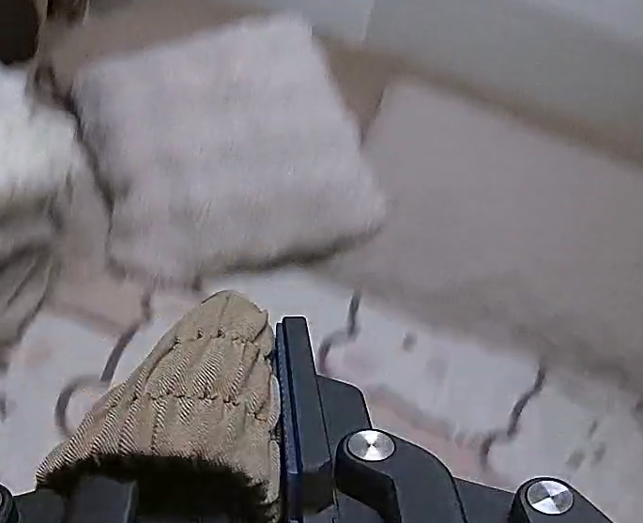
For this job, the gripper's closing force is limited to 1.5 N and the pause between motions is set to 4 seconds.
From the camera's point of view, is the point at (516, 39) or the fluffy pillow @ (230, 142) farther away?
The farther one is the point at (516, 39).
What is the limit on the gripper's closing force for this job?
1.5 N
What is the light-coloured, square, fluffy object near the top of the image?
It is a fluffy pillow.
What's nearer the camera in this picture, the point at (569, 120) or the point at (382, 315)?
The point at (382, 315) sits closer.
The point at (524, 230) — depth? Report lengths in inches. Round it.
About 31 inches.
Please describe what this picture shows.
A black robotic gripper holds a tan, quilted fabric item with a dark fuzzy lining above a pale patterned cover, with cushions in the background.
